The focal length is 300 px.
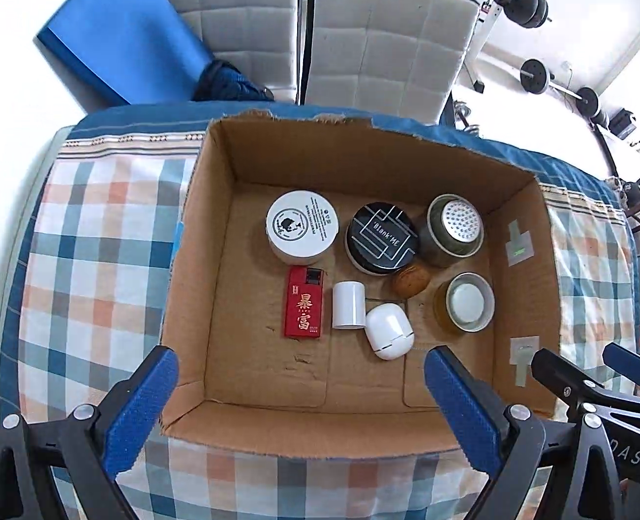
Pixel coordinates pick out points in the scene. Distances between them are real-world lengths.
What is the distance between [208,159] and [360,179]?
16.0 cm

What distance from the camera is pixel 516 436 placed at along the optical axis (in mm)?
60

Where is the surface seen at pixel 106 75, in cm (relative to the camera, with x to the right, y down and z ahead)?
(-40.0, -35.8, 38.9)

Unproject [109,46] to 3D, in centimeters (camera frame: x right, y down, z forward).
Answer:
(-39.6, -41.7, 36.5)

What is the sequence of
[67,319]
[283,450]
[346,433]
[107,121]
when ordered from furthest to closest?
[107,121]
[67,319]
[346,433]
[283,450]

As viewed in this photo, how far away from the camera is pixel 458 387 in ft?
0.29

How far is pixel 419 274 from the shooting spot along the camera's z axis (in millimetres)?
303

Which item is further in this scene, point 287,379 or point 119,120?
point 119,120

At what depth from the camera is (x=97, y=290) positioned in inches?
11.08

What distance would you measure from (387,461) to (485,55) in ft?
8.58

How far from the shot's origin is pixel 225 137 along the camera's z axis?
256 millimetres

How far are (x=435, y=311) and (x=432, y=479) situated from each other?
202 mm

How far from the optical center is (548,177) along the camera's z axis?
389 millimetres

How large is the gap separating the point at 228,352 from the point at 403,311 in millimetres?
188

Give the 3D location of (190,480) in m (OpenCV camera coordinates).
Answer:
(-0.134, 0.238, 0.238)

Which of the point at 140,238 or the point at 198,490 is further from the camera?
the point at 140,238

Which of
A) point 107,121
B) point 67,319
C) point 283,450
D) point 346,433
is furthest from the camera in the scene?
point 107,121

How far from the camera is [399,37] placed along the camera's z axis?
0.55 m

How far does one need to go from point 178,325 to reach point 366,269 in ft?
0.63

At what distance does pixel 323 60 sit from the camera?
0.61 m

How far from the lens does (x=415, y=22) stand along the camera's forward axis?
0.51 meters

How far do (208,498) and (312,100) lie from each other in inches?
33.52

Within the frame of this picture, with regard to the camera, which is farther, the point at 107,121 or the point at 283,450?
the point at 107,121
